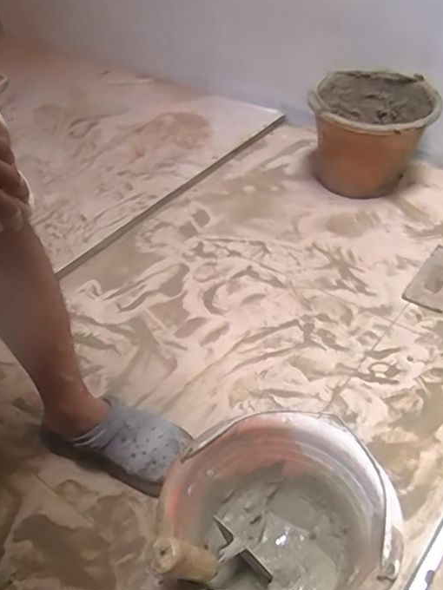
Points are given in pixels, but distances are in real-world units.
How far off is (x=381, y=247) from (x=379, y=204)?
13.9cm

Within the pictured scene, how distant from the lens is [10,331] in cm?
65.8

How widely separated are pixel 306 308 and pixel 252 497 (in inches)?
16.48

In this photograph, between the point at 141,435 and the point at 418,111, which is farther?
the point at 418,111

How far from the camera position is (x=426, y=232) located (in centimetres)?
117.3

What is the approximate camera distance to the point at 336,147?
131.7 cm

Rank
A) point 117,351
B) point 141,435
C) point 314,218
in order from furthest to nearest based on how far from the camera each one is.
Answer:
1. point 314,218
2. point 117,351
3. point 141,435

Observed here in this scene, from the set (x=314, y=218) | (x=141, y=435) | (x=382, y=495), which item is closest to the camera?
(x=382, y=495)

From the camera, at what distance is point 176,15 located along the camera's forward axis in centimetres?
167.4

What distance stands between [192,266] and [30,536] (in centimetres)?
60.1

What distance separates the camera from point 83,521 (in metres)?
0.71

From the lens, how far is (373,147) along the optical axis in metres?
1.27

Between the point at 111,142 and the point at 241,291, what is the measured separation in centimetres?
63.6

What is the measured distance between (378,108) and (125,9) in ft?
2.89

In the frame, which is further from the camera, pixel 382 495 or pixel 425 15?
pixel 425 15

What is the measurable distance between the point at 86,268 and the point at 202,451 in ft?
1.95

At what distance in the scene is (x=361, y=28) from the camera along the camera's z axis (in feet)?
4.48

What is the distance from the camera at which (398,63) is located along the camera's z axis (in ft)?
4.40

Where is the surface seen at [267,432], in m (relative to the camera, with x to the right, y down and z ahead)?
(0.057, 0.170, 0.640)

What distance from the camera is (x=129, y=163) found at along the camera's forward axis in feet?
4.50

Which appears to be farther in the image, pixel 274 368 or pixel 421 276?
pixel 421 276

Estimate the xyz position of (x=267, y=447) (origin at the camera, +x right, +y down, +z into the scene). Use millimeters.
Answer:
(57, 192, 651)

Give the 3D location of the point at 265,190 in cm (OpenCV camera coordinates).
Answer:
(10.3, -24.1, 129.8)
